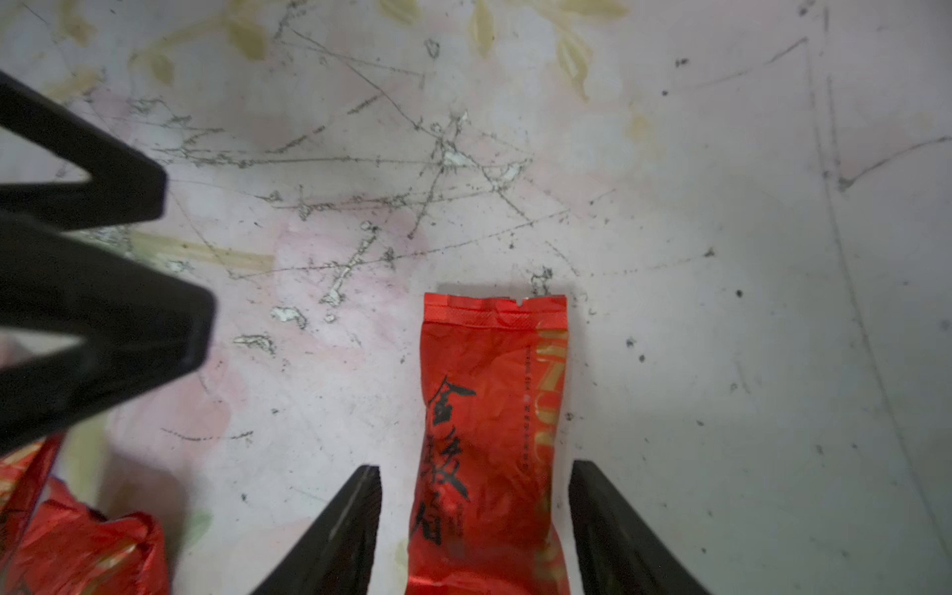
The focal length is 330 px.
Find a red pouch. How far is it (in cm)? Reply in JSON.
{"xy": [484, 540], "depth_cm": 9.9}
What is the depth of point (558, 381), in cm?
10.9
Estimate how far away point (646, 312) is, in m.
0.126
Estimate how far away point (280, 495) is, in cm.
14.0
